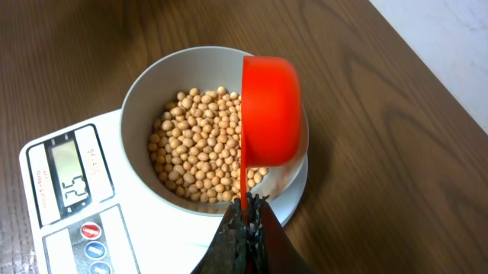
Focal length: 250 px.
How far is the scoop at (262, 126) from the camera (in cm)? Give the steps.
True size: about 2.9 cm
Edge pixels: (241, 126), (300, 127)
Size in the image = sqrt((300 - 241)^2 + (127 - 126)^2) = 59 px
Depth = focal length * true size / size in the image = 250 * 2.9 / 59 = 12.3 cm
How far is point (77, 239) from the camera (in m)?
0.177
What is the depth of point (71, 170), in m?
0.194
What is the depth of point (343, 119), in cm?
27.9
